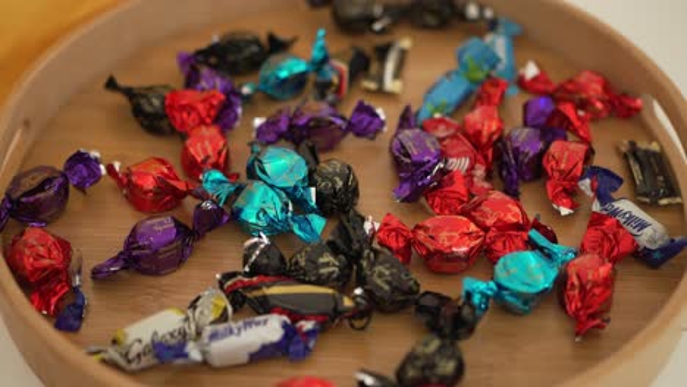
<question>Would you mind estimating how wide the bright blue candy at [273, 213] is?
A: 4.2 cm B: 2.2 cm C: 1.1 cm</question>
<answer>B</answer>
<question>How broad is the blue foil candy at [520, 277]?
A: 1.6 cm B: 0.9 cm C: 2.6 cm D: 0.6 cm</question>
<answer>C</answer>
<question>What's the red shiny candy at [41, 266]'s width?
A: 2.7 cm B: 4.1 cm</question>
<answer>A</answer>
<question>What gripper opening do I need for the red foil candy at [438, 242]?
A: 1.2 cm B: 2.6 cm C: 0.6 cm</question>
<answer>B</answer>
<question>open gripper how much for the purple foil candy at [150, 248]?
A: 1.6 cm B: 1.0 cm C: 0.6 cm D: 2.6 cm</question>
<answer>D</answer>
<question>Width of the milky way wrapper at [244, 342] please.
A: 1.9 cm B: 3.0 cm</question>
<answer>A</answer>
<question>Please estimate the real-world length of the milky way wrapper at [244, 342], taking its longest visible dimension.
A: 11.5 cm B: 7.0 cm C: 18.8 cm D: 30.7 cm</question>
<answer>B</answer>
